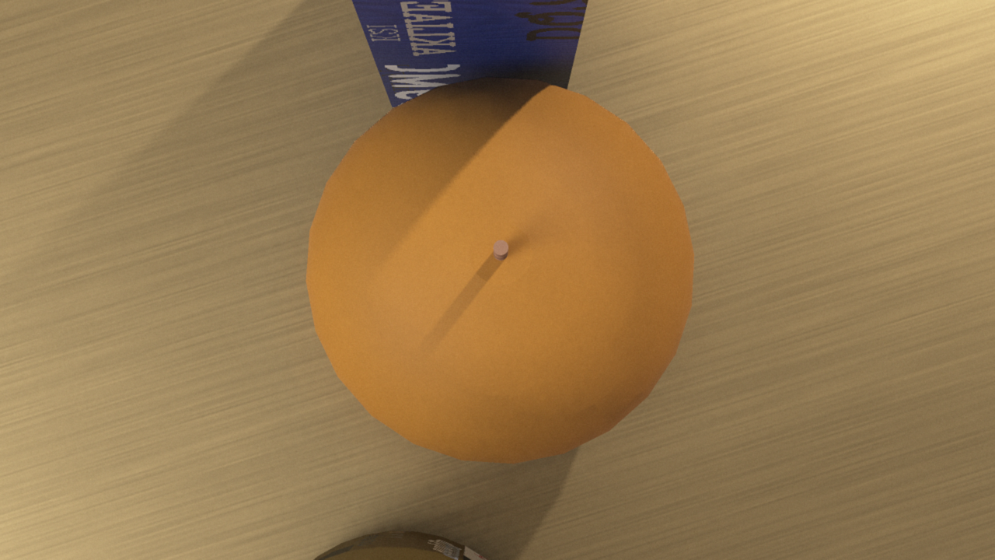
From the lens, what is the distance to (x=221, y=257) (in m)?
0.31

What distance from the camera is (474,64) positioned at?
0.27 metres

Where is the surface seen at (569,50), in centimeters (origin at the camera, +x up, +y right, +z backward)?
(4.3, 1.4, -26.3)

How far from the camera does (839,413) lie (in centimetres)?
31.1

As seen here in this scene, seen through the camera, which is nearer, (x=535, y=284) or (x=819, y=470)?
(x=535, y=284)

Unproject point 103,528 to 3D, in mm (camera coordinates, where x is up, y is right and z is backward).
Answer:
(-55, -87, -309)

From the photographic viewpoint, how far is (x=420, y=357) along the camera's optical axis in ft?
0.81

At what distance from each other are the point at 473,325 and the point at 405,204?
25mm

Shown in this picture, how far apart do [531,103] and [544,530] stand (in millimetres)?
102

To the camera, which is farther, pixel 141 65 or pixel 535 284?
pixel 141 65

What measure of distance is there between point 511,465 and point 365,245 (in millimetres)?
81

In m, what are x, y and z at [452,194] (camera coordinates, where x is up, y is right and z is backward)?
(0.015, -0.008, -0.245)

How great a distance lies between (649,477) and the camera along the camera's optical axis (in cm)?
31.0

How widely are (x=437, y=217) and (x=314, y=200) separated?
7.6cm

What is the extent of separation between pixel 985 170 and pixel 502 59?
119mm

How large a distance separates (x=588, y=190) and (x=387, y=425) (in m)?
0.06

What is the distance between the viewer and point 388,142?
25.7 centimetres

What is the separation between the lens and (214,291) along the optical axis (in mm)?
313

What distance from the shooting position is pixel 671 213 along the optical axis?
0.26 m

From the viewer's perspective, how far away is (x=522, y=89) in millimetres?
261
